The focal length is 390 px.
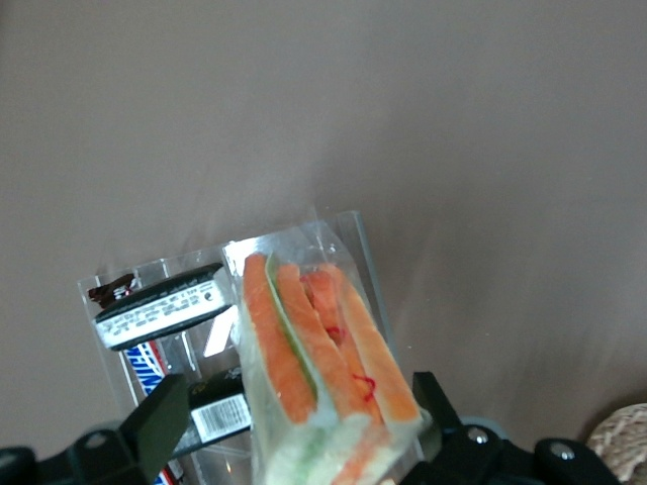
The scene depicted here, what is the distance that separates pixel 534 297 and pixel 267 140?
0.952 feet

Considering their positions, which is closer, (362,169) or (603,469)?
(603,469)

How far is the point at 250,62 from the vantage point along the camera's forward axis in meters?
0.350

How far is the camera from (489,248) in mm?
364

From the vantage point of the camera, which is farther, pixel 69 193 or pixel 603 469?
pixel 69 193

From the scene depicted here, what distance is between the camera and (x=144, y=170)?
0.357 metres

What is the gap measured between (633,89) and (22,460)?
18.79 inches

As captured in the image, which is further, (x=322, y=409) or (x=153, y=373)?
(x=153, y=373)

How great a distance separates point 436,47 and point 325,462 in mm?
350

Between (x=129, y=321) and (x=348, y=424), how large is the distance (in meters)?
0.166

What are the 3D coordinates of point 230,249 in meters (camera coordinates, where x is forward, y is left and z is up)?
(0.223, 0.055, -0.003)

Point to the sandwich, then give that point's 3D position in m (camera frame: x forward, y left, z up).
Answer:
[325,353], at (0.133, 0.001, -0.038)

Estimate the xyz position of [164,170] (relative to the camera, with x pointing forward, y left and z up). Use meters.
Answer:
(0.357, 0.151, 0.067)

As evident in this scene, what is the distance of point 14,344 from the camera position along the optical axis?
14.53 inches

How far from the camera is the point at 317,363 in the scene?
128 mm

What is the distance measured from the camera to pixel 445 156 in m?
0.357

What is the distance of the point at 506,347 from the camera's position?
371 millimetres

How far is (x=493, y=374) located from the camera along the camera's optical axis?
1.223ft
